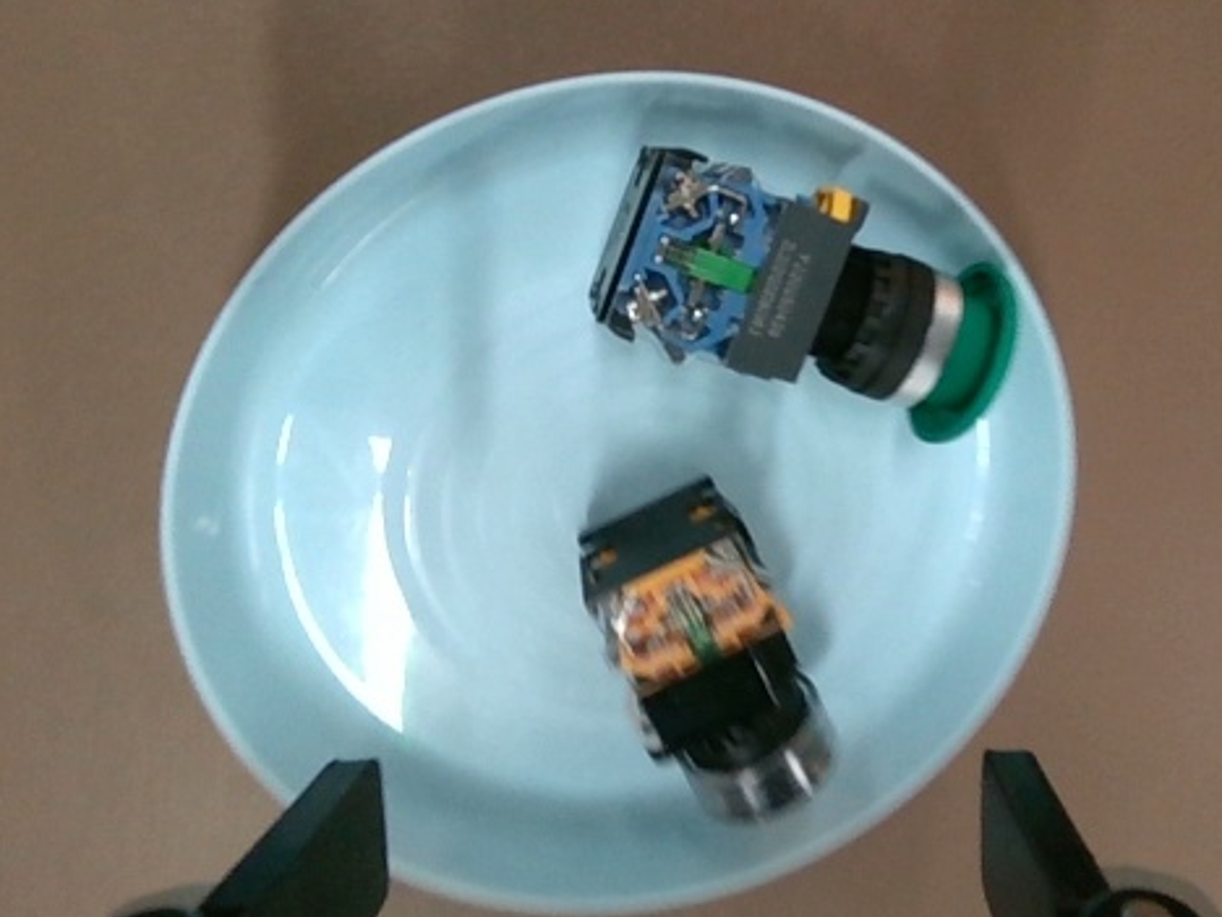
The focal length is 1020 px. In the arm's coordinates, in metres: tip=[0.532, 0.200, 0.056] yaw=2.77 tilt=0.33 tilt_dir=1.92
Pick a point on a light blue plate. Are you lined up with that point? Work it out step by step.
Light blue plate: at (408, 487)
Spot straight below the gripper: (654, 636)
Gap right in the picture ≈ -0.046 m
Gap up in the picture ≈ 0.027 m
Picture right, in the arm's axes = (cos(yaw), sin(yaw)) = (cos(2.77), sin(2.77)) = (-0.932, 0.363)
Picture up, in the arm's axes = (-sin(yaw), cos(yaw)) = (-0.363, -0.932)
Move = gap right * picture right + gap up * picture up = -0.046 * (-0.932, 0.363) + 0.027 * (-0.363, -0.932) = (0.033, -0.042) m
Target = tip + move = (0.532, 0.200) + (0.033, -0.042) = (0.565, 0.158) m
Distance to move = sqrt(0.033^2 + (-0.042)^2) = 0.053 m
Lined up (within 0.02 m)? 0.053 >= 0.02, so no
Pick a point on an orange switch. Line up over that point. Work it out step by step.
Orange switch: at (706, 651)
Spot straight below the gripper: (654, 636)
Gap right in the picture ≈ 0.010 m
Gap up in the picture ≈ -0.005 m
Picture right, in the arm's axes = (cos(yaw), sin(yaw)) = (cos(2.77), sin(2.77)) = (-0.932, 0.363)
Picture up, in the arm's axes = (-sin(yaw), cos(yaw)) = (-0.363, -0.932)
Move = gap right * picture right + gap up * picture up = 0.010 * (-0.932, 0.363) + (-0.005) * (-0.363, -0.932) = (-0.008, 0.008) m
Target = tip + move = (0.532, 0.200) + (-0.008, 0.008) = (0.524, 0.208) m
Distance to move = sqrt((-0.008)^2 + 0.008^2) = 0.011 m
Already lined up (within 0.02 m)? 0.011 < 0.02, so yes
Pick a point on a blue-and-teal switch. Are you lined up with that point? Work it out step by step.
Blue-and-teal switch: at (771, 293)
Spot straight below the gripper: (654, 636)
Gap right in the picture ≈ 0.024 m
Gap up in the picture ≈ 0.070 m
Picture right, in the arm's axes = (cos(yaw), sin(yaw)) = (cos(2.77), sin(2.77)) = (-0.932, 0.363)
Picture up, in the arm's axes = (-sin(yaw), cos(yaw)) = (-0.363, -0.932)
Move = gap right * picture right + gap up * picture up = 0.024 * (-0.932, 0.363) + 0.070 * (-0.363, -0.932) = (-0.048, -0.057) m
Target = tip + move = (0.532, 0.200) + (-0.048, -0.057) = (0.484, 0.143) m
Distance to move = sqrt((-0.048)^2 + (-0.057)^2) = 0.075 m
Lined up (within 0.02 m)? 0.075 >= 0.02, so no
